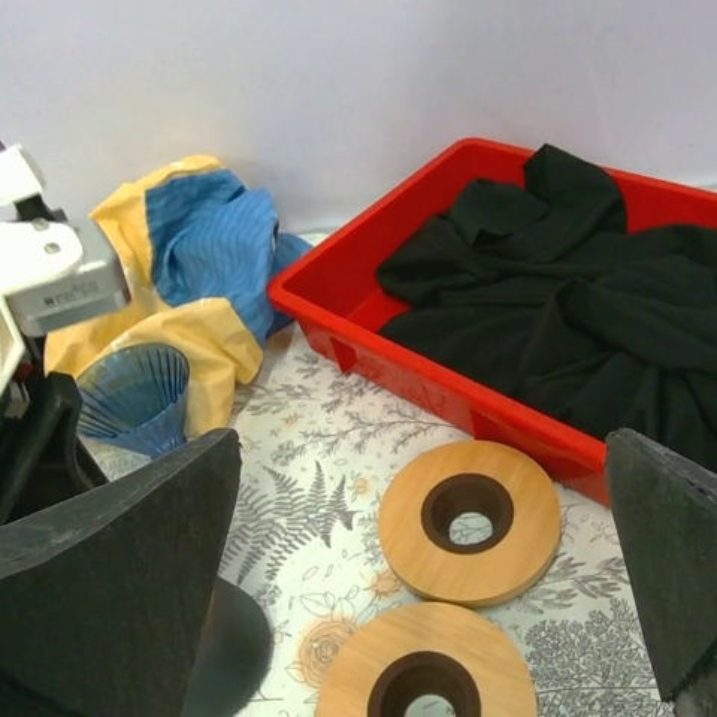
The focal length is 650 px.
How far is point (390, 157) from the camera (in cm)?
70.1
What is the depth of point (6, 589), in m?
0.068
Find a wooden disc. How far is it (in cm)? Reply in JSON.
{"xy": [472, 477], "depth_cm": 44.1}
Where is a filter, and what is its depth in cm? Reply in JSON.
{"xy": [135, 384], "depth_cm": 51.7}
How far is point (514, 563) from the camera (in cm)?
39.3
